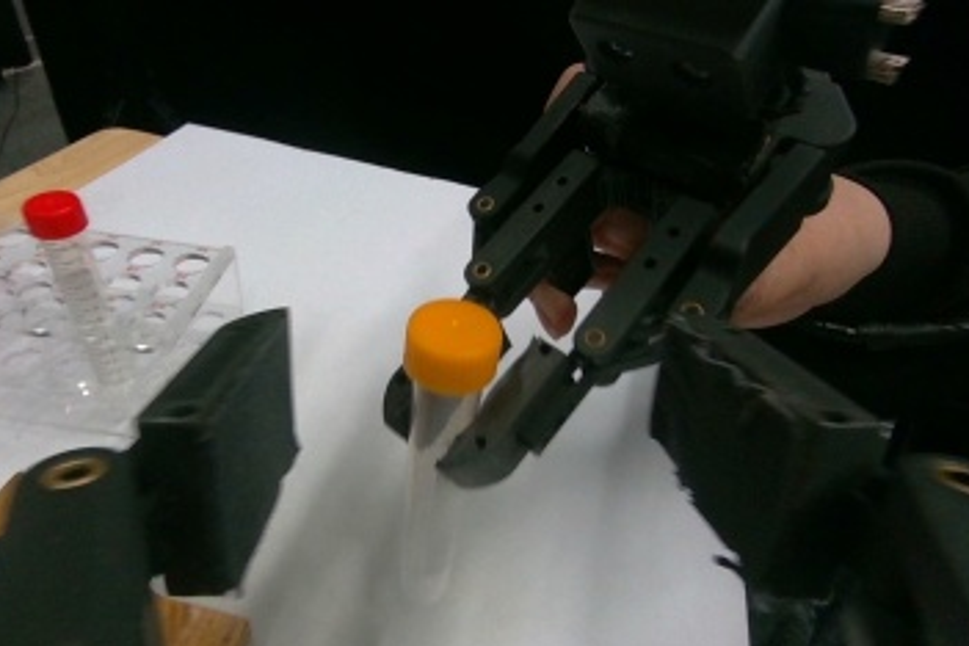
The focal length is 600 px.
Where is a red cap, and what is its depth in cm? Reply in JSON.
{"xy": [51, 211], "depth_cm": 22.1}
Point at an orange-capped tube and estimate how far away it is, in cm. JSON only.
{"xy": [454, 327], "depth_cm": 13.3}
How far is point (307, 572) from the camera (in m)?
0.26
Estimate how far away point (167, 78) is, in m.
1.32
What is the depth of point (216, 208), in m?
0.47
